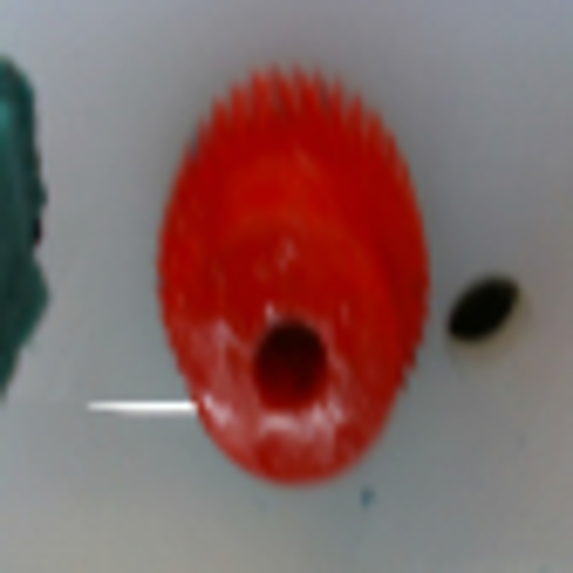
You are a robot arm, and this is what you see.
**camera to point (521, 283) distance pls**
34.6 centimetres

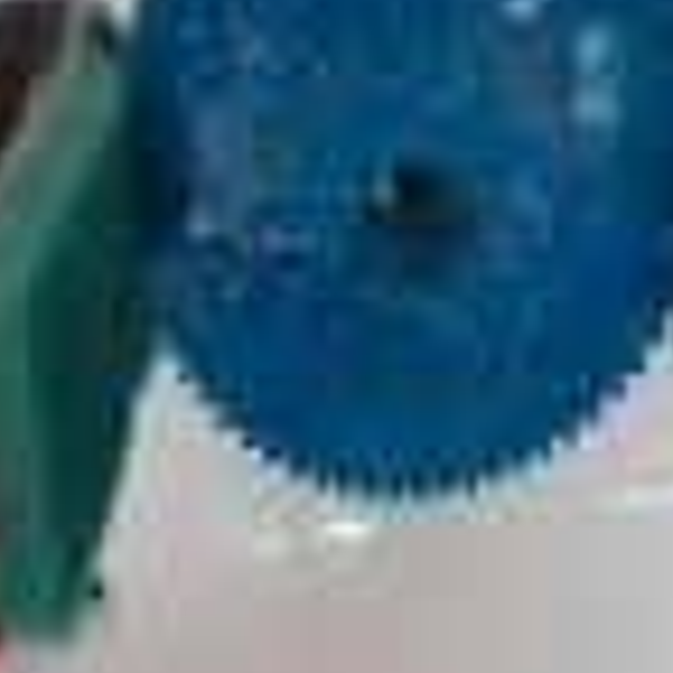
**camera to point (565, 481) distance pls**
33.3 centimetres

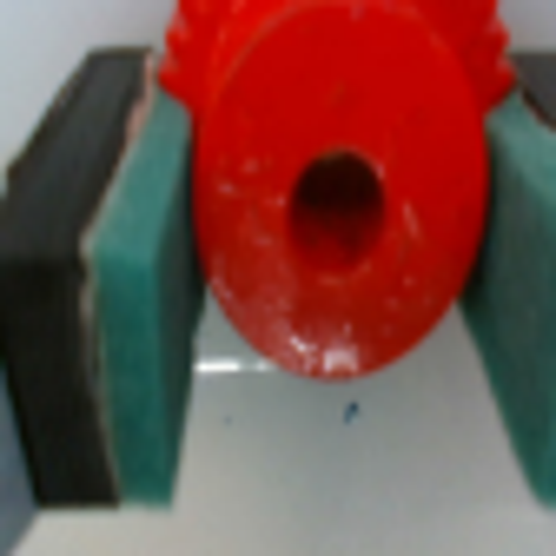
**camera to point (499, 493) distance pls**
36.3 centimetres

